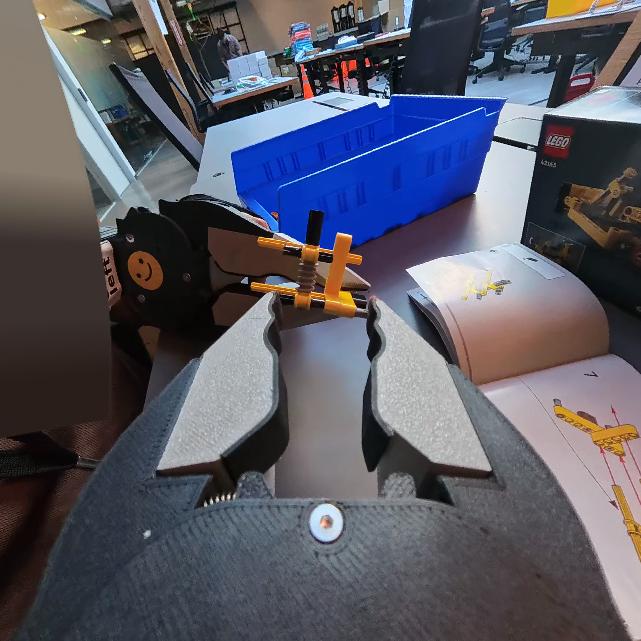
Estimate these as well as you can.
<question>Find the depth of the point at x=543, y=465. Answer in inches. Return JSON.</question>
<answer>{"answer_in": 2.4}</answer>
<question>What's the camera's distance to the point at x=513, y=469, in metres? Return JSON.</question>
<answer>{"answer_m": 0.061}</answer>
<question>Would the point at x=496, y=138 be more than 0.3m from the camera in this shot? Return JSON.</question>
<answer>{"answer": true}</answer>
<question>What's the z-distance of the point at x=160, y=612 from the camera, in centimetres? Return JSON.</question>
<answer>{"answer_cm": 4.0}</answer>
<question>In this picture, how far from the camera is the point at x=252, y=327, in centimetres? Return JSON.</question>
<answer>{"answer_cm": 10.9}</answer>
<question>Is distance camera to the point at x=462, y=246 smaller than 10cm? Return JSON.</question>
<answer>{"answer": false}</answer>
